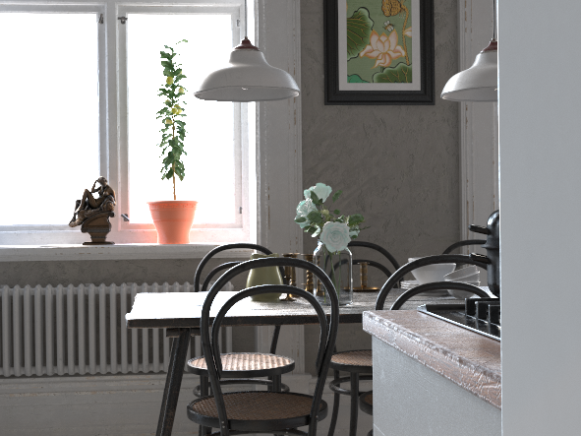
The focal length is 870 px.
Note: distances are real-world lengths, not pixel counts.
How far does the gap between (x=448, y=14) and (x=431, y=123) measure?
0.52m

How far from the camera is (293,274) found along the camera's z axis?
3233 millimetres

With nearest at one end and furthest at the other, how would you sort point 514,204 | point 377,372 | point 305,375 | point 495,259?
point 514,204, point 495,259, point 377,372, point 305,375

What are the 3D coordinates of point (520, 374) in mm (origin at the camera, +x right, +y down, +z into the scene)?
(197, 134, 754)

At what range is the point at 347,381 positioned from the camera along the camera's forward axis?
375cm

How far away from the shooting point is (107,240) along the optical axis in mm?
4256

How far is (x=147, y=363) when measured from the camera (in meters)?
4.03

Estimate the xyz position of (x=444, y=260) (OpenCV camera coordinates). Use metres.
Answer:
(0.43, 0.12, 2.44)

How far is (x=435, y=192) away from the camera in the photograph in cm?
410

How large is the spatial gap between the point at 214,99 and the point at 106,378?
5.20 feet

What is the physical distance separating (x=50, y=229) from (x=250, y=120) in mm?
1119

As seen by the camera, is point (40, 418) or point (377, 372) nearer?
point (377, 372)

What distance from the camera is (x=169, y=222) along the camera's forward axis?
4.10 metres

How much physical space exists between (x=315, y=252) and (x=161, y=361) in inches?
59.5

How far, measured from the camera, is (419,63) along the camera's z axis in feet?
13.4

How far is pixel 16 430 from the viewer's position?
13.2 ft

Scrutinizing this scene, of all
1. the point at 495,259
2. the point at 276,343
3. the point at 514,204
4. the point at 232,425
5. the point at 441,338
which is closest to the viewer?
the point at 514,204

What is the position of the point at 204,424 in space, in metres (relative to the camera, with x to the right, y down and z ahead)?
(-0.25, 0.60, 2.53)

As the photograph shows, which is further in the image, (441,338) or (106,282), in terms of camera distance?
(106,282)

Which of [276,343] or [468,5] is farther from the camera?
[468,5]

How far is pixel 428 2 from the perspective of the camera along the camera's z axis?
407 cm

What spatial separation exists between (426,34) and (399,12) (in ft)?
0.53

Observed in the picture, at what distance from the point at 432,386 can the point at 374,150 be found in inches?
115
